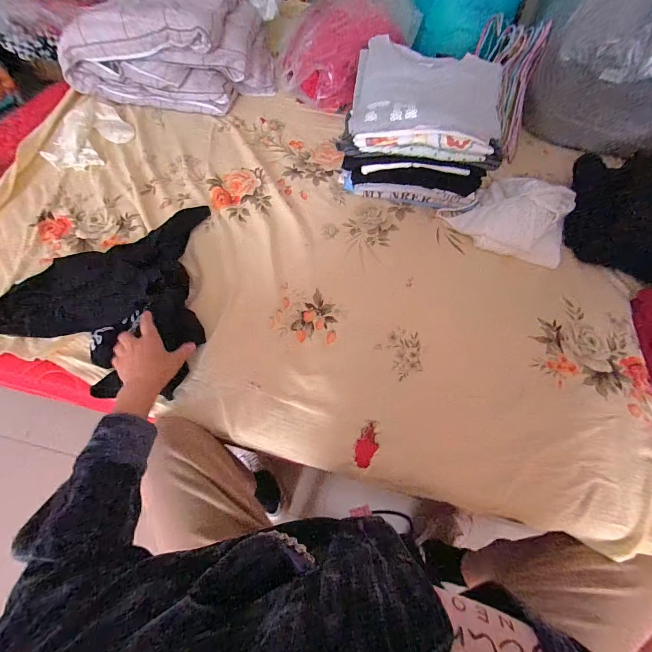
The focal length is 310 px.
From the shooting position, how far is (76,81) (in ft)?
3.062

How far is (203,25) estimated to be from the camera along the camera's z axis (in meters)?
0.823

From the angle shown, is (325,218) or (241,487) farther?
(325,218)

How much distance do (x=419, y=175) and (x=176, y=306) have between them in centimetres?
57.8

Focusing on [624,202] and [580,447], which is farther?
[624,202]

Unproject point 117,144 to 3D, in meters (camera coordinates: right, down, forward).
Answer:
(-0.566, -0.493, 0.838)

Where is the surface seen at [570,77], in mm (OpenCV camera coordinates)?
(548, -555, 691)

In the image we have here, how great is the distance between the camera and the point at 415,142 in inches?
24.82

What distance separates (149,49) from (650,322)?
4.524 ft

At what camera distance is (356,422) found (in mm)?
506

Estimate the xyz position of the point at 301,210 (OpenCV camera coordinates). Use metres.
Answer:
(-0.060, -0.277, 0.743)

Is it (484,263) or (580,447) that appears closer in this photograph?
(580,447)

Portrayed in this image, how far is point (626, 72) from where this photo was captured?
2.036ft

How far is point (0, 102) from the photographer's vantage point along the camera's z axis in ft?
5.750

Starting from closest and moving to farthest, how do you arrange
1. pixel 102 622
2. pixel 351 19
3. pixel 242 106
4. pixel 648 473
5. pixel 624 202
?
pixel 102 622 < pixel 648 473 < pixel 624 202 < pixel 351 19 < pixel 242 106

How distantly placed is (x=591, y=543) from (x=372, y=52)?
97.7 centimetres

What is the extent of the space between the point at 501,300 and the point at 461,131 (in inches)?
13.35

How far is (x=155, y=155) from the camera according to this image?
0.816 meters

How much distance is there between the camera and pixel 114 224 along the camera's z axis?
2.311ft

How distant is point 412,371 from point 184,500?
1.337ft

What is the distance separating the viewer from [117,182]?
76.1cm

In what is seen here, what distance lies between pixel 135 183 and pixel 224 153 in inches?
9.36

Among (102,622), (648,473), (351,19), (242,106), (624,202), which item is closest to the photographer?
(102,622)
